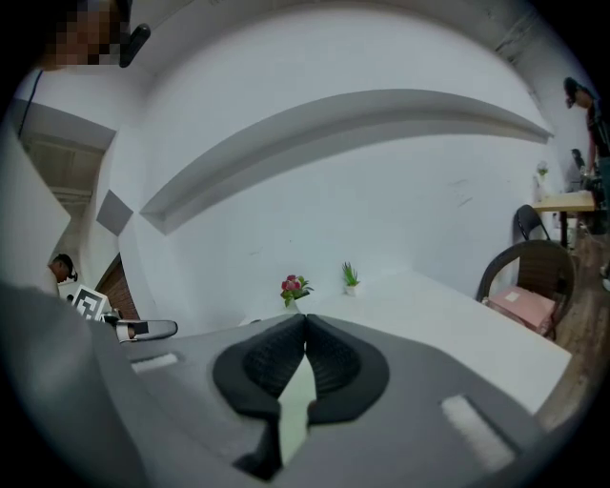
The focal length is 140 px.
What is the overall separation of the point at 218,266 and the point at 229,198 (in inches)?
13.43

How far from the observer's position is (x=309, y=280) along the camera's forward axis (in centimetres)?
60.5

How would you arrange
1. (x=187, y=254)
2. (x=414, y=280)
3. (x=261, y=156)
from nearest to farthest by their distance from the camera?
1. (x=414, y=280)
2. (x=261, y=156)
3. (x=187, y=254)

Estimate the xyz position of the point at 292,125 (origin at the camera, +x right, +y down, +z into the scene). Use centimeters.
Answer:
(-5.7, -48.9, 49.7)

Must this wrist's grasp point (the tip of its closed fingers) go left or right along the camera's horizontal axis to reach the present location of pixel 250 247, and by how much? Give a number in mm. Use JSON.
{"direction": "left", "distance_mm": 247}

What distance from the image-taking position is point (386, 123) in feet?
1.679

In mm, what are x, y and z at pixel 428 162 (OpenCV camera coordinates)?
(577, -381, 502)

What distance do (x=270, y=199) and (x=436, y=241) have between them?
77.6 cm

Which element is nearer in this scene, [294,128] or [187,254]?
[294,128]

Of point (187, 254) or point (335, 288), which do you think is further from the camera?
point (187, 254)

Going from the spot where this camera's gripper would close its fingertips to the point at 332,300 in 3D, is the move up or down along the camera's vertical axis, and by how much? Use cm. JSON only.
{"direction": "down", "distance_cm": 18.7}

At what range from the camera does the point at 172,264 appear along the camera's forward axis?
2.326 ft

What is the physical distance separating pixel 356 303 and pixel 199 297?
2.744ft

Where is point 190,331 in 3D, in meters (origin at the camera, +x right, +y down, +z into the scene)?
(-0.792, 0.603, 0.734)

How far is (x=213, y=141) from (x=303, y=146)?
38.3cm

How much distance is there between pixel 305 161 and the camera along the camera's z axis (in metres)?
0.575

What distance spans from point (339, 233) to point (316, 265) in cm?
16.2

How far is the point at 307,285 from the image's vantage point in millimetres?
606

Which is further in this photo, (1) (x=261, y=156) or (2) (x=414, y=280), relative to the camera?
(1) (x=261, y=156)

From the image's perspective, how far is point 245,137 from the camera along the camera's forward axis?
476 mm

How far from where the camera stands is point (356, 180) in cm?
55.5

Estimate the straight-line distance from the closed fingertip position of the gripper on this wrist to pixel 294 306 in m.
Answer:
0.459

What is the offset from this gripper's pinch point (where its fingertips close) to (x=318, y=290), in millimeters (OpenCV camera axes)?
(62, 150, 495)

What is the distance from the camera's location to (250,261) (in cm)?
63.5

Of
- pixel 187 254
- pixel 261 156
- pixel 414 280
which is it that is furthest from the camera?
pixel 187 254

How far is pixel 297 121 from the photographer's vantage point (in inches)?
19.02

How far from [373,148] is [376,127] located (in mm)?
123
